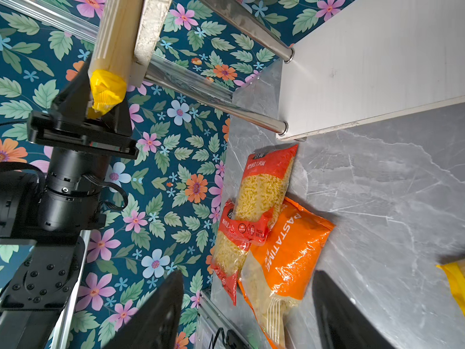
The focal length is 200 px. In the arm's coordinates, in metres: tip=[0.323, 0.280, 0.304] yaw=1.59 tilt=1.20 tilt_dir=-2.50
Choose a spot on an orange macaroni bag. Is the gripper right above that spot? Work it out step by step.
Orange macaroni bag: at (283, 251)
Spot straight below the gripper: (243, 279)
Offset right in the picture ≈ -0.207 m (measured parallel to the ground, though from here the point appears right of the landing spot)
Offset up in the picture ≈ 0.017 m
Picture right, in the arm's axes = (cos(yaw), sin(yaw)) = (cos(1.59), sin(1.59)) = (-0.019, 1.000)
Picture up, in the arm's axes = (-sin(yaw), cos(yaw)) = (-1.000, -0.019)
Move = offset right · picture right + offset up · picture up = -0.207 · (-0.019, 1.000) + 0.017 · (-1.000, -0.019) = (-0.013, -0.207) m
Target = tip + move = (0.323, 0.280) + (-0.013, -0.207) = (0.310, 0.073) m
Length of the move = √((-0.013)² + (-0.207)²) = 0.207 m
Lined up (within 0.02 m)? 0.207 ≥ 0.02, so no
